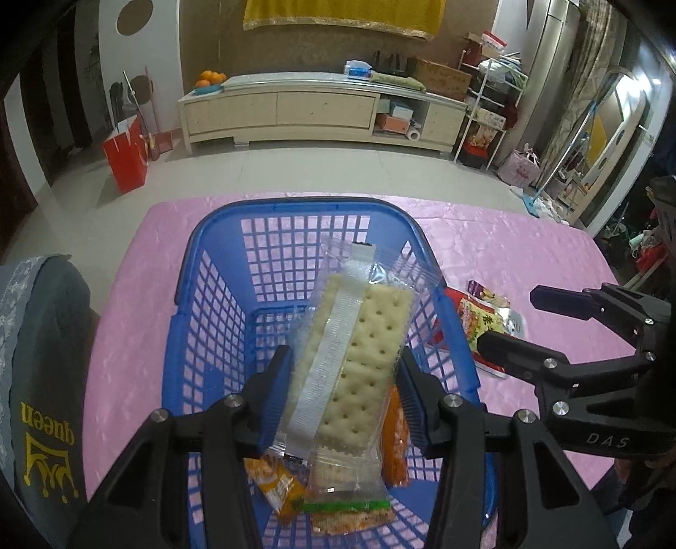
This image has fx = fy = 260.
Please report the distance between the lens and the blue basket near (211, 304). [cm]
18.0 centimetres

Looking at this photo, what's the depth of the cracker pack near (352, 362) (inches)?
3.8 inches

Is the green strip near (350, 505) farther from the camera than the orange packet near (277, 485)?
No

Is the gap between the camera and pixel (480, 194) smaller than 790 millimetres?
No

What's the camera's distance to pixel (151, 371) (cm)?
21.2 centimetres

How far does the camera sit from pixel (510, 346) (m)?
0.103 metres

